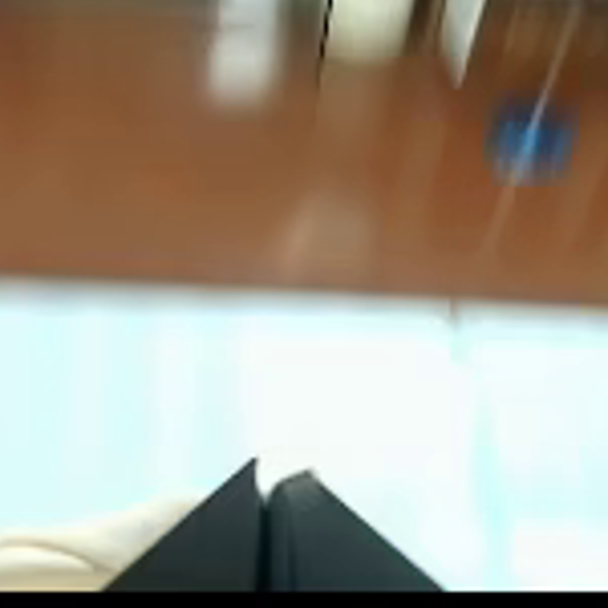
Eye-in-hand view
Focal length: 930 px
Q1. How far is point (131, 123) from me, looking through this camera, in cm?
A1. I'd say 102.1 cm.

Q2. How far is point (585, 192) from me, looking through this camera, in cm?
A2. I'd say 102.8 cm.

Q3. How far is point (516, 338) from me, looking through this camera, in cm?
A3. I'd say 86.5 cm.

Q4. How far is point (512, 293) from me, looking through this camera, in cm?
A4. I'd say 90.6 cm.

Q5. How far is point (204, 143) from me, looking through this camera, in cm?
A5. I'd say 101.0 cm.

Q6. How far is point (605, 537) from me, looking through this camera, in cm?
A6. I'd say 72.6 cm.

